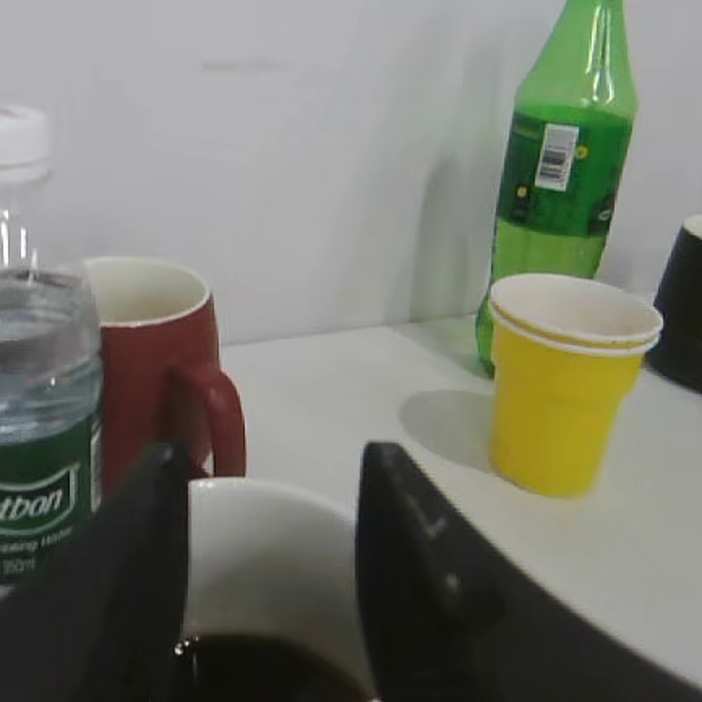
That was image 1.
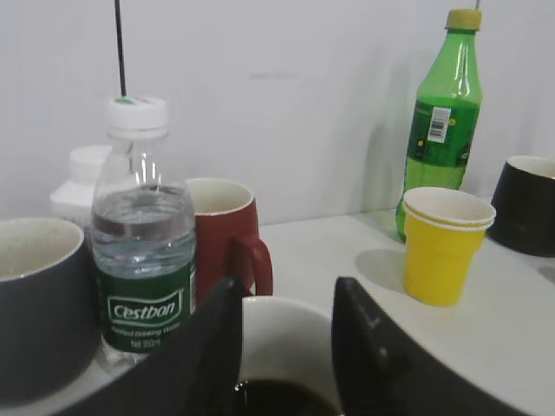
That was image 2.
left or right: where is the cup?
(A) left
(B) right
B
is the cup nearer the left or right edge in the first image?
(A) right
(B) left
A
